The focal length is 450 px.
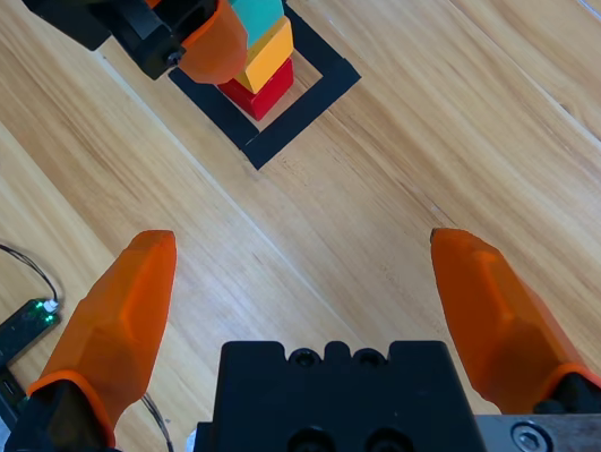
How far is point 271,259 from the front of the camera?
1.031ft

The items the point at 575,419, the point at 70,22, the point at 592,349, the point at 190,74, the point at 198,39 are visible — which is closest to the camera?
the point at 575,419

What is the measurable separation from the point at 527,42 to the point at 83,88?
333 mm

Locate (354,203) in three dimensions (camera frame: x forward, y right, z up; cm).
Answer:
(31.6, 3.8, 1.6)

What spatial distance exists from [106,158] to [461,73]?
0.878 feet

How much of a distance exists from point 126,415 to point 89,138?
0.202m

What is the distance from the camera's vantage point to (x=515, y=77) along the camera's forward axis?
1.052 ft

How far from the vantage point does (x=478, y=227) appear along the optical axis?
0.312 meters

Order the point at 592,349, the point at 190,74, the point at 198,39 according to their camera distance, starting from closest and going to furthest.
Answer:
the point at 198,39
the point at 190,74
the point at 592,349

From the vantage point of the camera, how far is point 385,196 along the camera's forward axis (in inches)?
12.44

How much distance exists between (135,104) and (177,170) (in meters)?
0.061

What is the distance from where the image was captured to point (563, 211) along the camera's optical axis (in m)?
0.311

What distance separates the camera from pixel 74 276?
31.7cm

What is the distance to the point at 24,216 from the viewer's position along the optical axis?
12.67 inches

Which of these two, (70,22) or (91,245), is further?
(91,245)

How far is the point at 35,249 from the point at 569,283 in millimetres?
380

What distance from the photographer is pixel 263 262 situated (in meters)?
0.314

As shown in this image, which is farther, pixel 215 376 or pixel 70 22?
pixel 215 376

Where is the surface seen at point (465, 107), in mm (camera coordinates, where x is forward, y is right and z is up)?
(320, 119, 85)

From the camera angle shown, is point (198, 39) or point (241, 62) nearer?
point (198, 39)

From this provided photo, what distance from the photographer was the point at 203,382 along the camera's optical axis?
30.8 centimetres

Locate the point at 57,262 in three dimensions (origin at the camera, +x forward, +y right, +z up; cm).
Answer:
(31.8, -17.8, -2.7)

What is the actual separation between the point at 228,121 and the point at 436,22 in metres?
0.170
